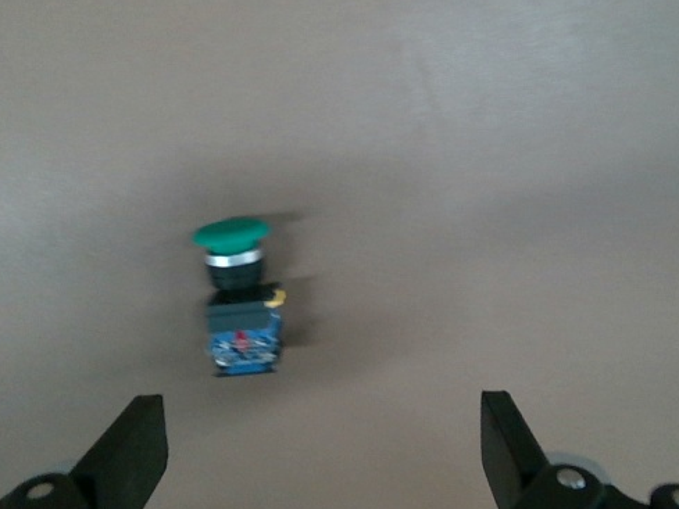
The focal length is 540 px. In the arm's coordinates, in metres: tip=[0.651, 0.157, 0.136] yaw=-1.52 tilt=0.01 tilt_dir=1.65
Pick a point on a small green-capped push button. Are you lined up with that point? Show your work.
Small green-capped push button: pixel (231, 236)
Where the gripper would land: (340, 285)
Error right in the image ≈ -0.051 m
Error up in the image ≈ 0.035 m
Image right, in the arm's axes = (cos(yaw), sin(yaw)) = (cos(-1.52), sin(-1.52)) = (0.051, -0.999)
Image up, in the arm's axes = (-sin(yaw), cos(yaw)) = (0.999, 0.051)
Move = error right × image right + error up × image up = -0.051 × (0.051, -0.999) + 0.035 × (0.999, 0.051) = (0.032, 0.053) m
New position = tip + move = (0.651, 0.157) + (0.032, 0.053) = (0.683, 0.210) m
Length of the move = √(0.032² + 0.053²) = 0.062 m
Lined up (within 0.02 m)? 0.062 ≥ 0.02, so no
